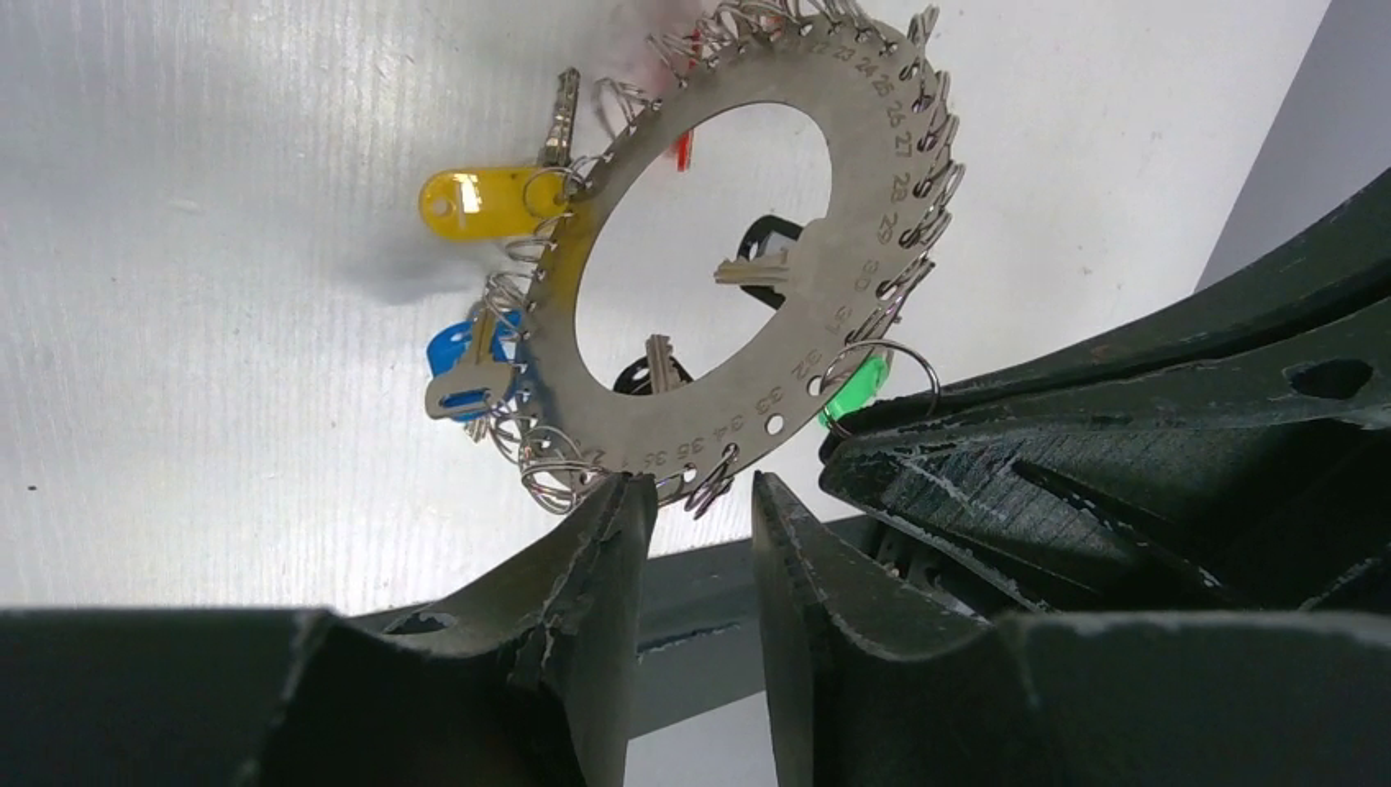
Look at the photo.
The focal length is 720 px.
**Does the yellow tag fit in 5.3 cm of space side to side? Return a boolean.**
true

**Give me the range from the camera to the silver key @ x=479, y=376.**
19.8 cm

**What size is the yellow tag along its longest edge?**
4.6 cm

